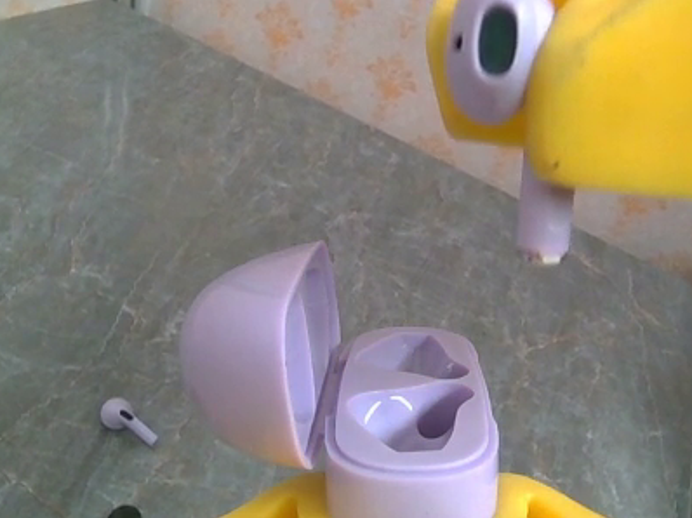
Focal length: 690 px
Prompt: between the surface at (574,358) and the lilac stemmed earbud at (496,42) which is further from camera
Response: surface at (574,358)

Prompt: How far into the scene is the small lilac plastic charging case at (404,456), counting from the camera in inches? Digits only.
Response: 2.8

Prompt: How far does the camera sit from the surface at (110,438) in inches? Digits only.
Response: 14.0

